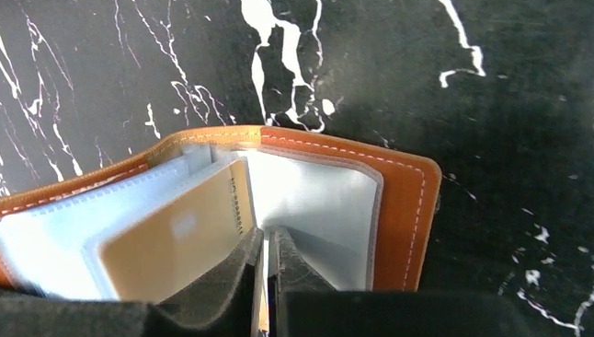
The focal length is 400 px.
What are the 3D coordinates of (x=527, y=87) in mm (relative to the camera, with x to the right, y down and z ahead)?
(51, -18, 90)

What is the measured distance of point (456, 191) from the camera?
4.29 inches

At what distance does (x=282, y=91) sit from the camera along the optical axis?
0.421 ft

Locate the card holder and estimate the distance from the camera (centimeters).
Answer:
(406,212), 11.4 centimeters

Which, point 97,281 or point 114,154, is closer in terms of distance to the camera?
point 97,281

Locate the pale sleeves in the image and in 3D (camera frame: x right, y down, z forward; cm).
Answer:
[314,212], at (0.5, 1.4, 12.9)

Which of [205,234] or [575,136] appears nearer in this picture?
[575,136]

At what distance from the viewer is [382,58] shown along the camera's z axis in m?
0.11

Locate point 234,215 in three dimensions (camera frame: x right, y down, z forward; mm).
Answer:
(-22, 17, 139)

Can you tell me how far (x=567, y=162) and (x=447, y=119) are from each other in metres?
0.03

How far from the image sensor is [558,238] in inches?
3.89

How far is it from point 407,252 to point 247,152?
60 millimetres

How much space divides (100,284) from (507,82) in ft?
0.38

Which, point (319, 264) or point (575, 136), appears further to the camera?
point (319, 264)

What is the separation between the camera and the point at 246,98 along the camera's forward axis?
138mm

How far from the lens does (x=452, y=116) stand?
101 millimetres

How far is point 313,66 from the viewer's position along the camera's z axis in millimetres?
118

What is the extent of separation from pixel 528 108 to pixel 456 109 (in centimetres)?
1.5

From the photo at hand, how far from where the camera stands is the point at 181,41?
0.14 metres
